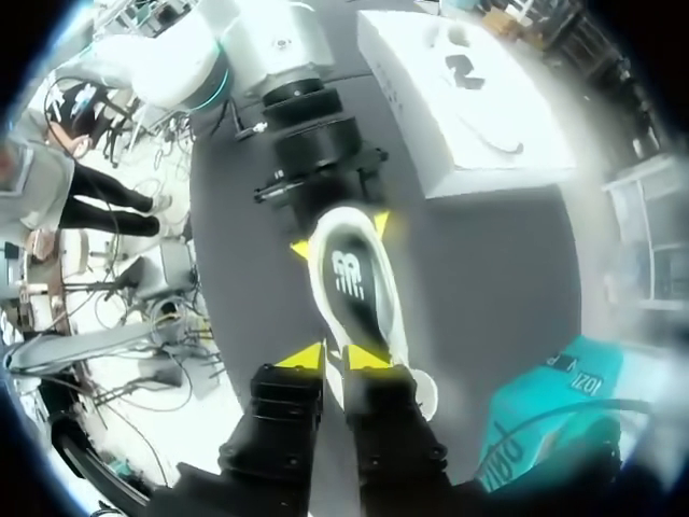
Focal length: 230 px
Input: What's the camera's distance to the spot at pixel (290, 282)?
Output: about 30.4 cm
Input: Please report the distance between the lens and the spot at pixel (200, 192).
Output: about 32.1 cm
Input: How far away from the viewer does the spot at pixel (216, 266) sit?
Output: about 31.2 cm
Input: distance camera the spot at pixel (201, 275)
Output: about 31.4 cm
